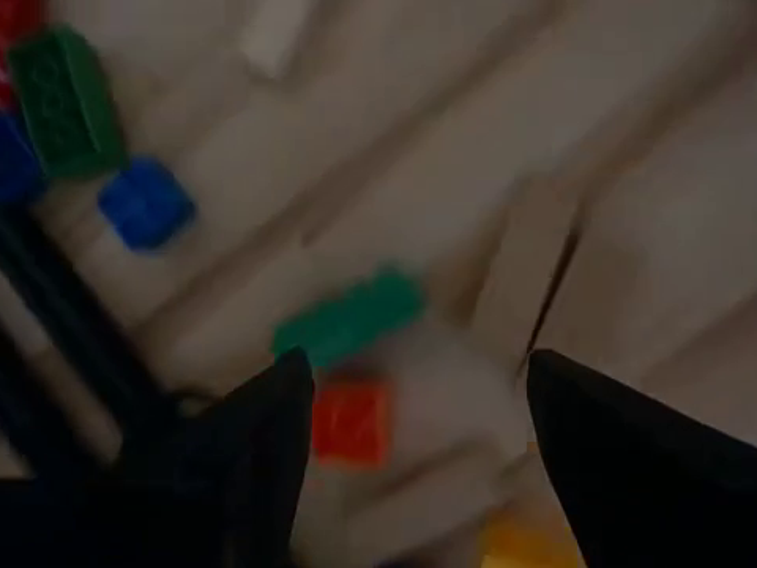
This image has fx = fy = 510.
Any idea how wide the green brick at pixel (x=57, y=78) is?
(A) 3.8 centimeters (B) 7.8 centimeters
(A)
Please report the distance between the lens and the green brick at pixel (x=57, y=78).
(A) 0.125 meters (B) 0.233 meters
(B)
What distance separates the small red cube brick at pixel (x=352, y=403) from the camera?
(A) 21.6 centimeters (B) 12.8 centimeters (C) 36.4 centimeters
(A)
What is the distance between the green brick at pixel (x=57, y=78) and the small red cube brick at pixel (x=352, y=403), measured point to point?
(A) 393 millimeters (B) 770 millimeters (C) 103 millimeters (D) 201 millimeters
(D)
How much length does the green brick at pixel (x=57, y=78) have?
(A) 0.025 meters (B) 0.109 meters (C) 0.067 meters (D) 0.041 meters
(C)
